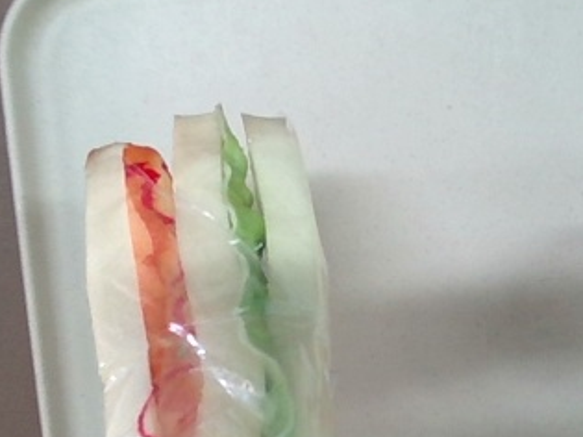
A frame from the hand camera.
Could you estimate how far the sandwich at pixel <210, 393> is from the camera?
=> 125 millimetres
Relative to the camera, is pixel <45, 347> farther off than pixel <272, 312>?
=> Yes
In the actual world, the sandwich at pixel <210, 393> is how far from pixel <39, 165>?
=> 165 millimetres
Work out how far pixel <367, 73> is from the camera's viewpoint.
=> 256 millimetres
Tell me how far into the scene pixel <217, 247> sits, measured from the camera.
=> 146 millimetres
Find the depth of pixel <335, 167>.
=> 258 millimetres
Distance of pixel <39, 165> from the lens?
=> 262 millimetres
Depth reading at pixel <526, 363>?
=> 258 millimetres
